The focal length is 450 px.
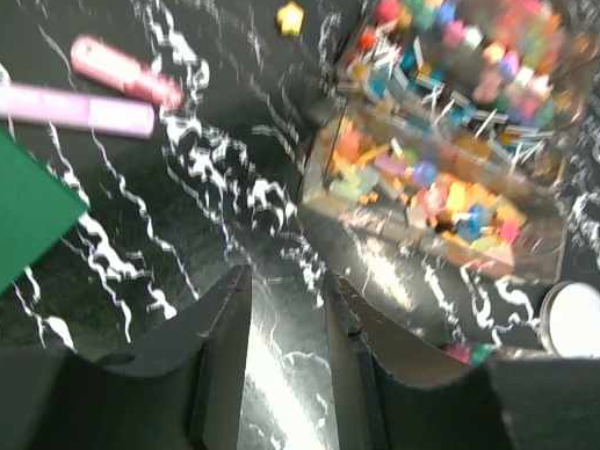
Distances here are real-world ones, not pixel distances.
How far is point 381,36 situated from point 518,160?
0.618 feet

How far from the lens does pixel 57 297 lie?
0.32 m

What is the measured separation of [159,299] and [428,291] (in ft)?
0.79

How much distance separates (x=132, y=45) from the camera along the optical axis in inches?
14.16

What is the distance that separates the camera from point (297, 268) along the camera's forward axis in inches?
14.95

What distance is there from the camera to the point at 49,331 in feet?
1.02

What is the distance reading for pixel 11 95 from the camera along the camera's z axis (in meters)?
0.31

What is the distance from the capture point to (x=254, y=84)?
0.39m

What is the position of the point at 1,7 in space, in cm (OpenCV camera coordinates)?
(-22.3, -16.2, 33.0)

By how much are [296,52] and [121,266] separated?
240 millimetres

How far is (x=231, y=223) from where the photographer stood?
0.37m

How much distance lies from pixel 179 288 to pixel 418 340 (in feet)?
0.93

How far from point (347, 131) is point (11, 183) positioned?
258 mm

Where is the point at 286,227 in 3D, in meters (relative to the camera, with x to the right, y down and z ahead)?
(-0.012, 0.002, 0.382)

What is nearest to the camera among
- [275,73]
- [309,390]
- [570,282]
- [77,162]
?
[77,162]

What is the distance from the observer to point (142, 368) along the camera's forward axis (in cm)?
6.7

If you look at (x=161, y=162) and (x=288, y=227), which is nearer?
(x=161, y=162)

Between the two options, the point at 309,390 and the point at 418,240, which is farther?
the point at 418,240

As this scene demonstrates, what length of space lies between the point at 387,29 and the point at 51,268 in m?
0.35

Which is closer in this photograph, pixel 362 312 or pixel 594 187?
pixel 362 312

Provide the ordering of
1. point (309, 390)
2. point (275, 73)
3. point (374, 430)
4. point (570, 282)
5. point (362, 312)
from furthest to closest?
point (570, 282) > point (275, 73) > point (309, 390) > point (362, 312) > point (374, 430)

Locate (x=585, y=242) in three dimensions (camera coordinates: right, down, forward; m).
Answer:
(0.315, 0.020, 0.499)

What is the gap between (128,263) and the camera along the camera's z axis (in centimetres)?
33.5
